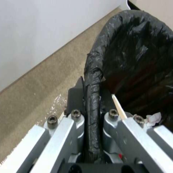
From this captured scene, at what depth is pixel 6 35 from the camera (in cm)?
37.0

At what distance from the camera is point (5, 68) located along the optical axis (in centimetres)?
44.3

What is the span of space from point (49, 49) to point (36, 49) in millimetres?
95

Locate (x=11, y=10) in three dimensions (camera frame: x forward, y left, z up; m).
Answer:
(0.344, 0.232, 0.177)

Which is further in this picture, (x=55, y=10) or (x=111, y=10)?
(x=111, y=10)

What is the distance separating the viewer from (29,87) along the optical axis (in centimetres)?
54.2

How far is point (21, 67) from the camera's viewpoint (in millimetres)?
510

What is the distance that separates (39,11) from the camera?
43.7 cm

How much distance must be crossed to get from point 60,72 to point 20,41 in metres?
0.25

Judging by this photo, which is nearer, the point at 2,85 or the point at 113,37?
the point at 113,37

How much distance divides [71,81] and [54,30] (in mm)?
215

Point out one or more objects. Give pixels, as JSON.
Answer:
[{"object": "black bag", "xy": [143, 60]}]

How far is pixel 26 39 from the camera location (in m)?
0.45

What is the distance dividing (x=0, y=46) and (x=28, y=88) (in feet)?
0.65

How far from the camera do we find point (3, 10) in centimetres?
32.4

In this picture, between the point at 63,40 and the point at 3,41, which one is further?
the point at 63,40

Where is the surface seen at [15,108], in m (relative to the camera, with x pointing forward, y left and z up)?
(0.482, 0.306, -0.071)

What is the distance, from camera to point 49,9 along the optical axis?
1.564 ft
